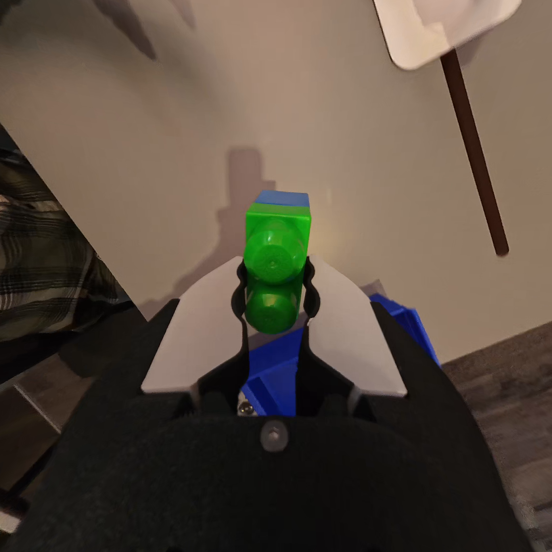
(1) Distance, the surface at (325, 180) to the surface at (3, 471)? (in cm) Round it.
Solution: Around 272 cm, point to point.
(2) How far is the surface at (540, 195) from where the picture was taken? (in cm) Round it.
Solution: It's roughly 35 cm from the lens.
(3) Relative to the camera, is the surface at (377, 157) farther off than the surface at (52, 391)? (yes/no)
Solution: No
